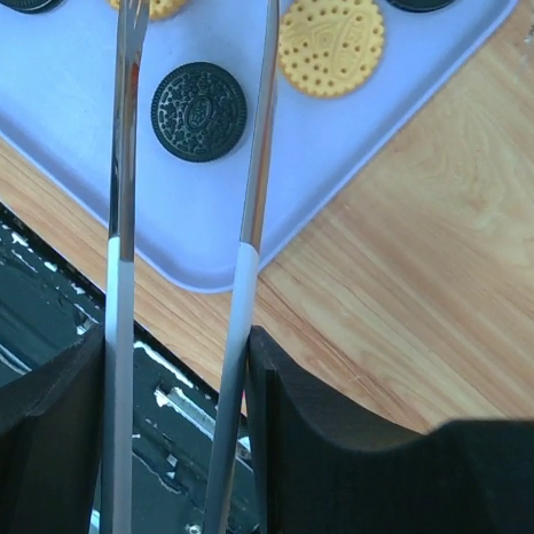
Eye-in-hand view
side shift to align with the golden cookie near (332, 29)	Right by 0.065 m.
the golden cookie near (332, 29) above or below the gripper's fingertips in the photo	Above.
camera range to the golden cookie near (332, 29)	0.216 m.
